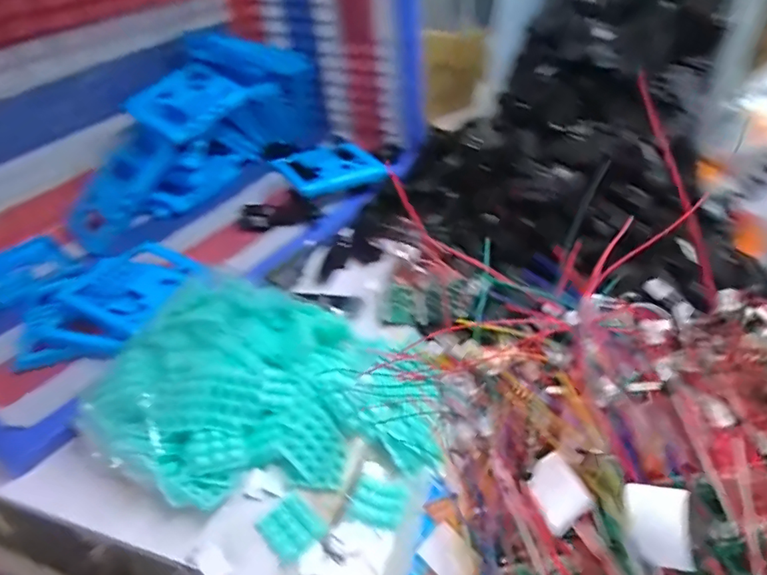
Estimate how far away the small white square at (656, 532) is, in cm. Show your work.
Endpoints: (660, 486), (660, 567)
True span ≈ 3.1 cm
Span in pixels = 567 − 486 = 81 px
Focal length ≈ 520 px
Distance = focal length × true span / span in pixels = 520 × 3.1 / 81 = 19.9 cm
